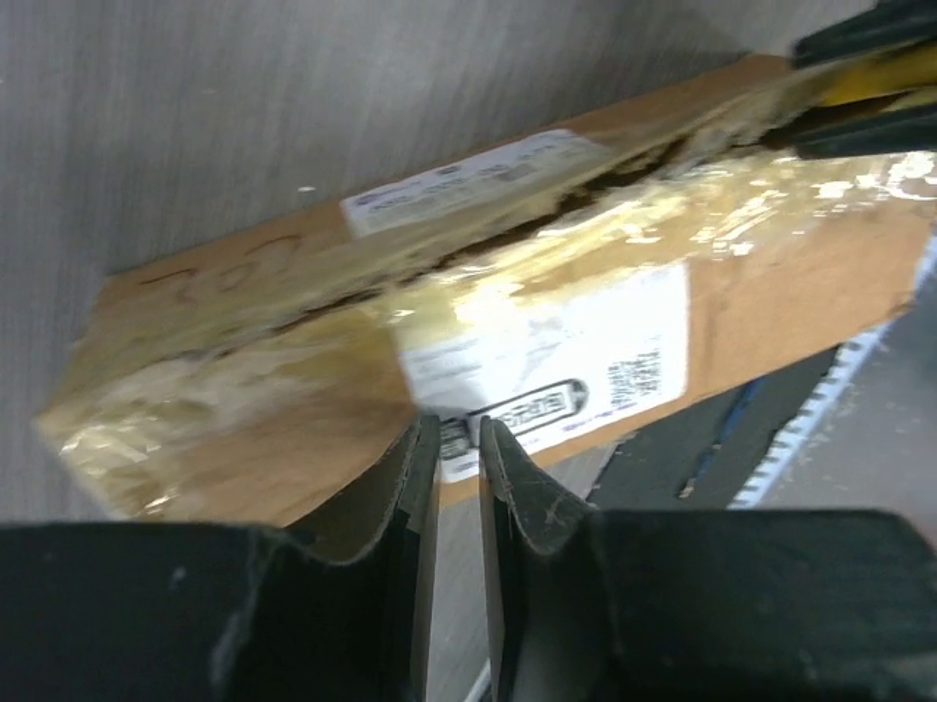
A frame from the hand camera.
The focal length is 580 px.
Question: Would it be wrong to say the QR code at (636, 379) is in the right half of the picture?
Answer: No

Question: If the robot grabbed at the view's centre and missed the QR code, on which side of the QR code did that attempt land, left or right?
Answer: Left

